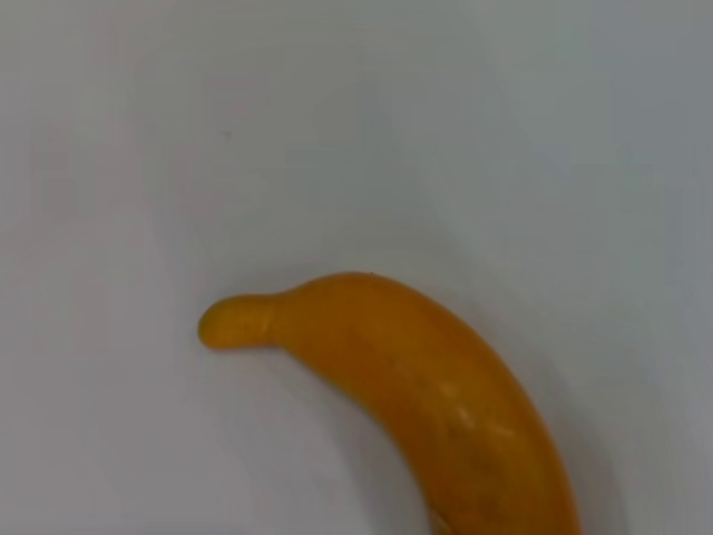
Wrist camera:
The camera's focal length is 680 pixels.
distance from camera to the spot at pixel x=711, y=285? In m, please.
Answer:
I'd estimate 0.209m.
